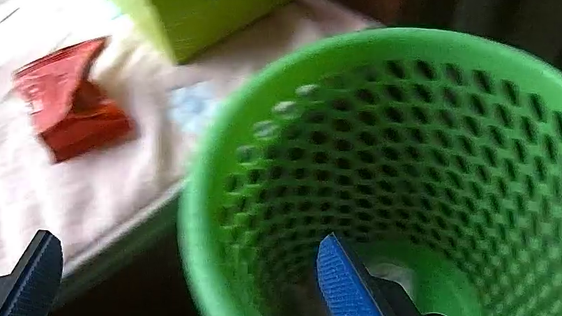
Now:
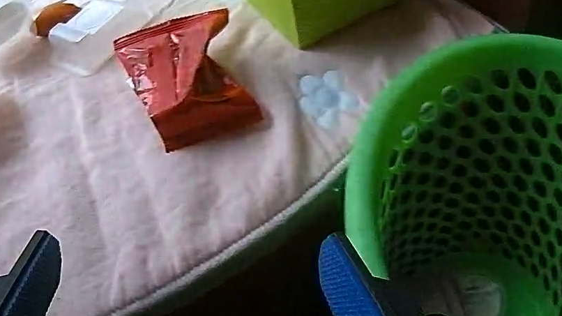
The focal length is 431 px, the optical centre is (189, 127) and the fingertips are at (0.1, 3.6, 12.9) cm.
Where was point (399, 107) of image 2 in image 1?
[248, 107]
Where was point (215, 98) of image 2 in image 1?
[89, 115]
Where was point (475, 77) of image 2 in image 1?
[338, 74]
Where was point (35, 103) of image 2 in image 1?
out of view
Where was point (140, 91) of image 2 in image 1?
[33, 113]
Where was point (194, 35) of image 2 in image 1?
[76, 61]
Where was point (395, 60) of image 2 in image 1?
[262, 66]
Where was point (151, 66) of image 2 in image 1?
[44, 91]
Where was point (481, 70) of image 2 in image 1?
[343, 67]
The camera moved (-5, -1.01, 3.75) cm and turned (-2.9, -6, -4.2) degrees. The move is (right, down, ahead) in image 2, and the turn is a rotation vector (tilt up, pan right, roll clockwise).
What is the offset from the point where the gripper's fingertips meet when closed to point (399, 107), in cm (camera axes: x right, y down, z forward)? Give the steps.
In image 1: (248, 107)
Lens distortion: too large to triangulate
Depth ≈ 21.2 cm
Right of the camera ≈ 11.3 cm
Down from the camera ≈ -1.0 cm
Offset = (right, down, depth) - fingertips = (11.3, -1.0, 21.2) - (0.1, 3.6, 12.9) = (11.2, -4.6, 8.3) cm
If I closed now, would that point be between the fingertips? no
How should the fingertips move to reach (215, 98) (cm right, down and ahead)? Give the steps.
In image 1: (89, 115)
Lens distortion: small
Without the rotation = (89, 115) rotated by (2.9, 6, 4.2) degrees = (137, 88)
Shift in x = 137 - 215 = -78 px
Pixels from centre = 137 - 189 = -52 px
Depth = (focal length · move right - pixels from centre · move ahead) / shift = (431 · (-5) - (-52) · 3.75) / (-78) = (-2155 - (-195)) / (-78) = -1960 / (-78) = 25.1 cm
Right of the camera = (x - centre x) · depth / focal length = (215 - 189) · 25.1 / 431 = 1.5 cm
Down from the camera = (y - centre y) · depth / focal length = (98 - 127) · 25.1 / 431 = -1.7 cm
Offset = (right, down, depth) - fingertips = (1.5, -1.7, 25.1) - (0.1, 3.6, 12.9) = (1.4, -5.3, 12.2) cm
If I closed now, would that point be between the fingertips? no
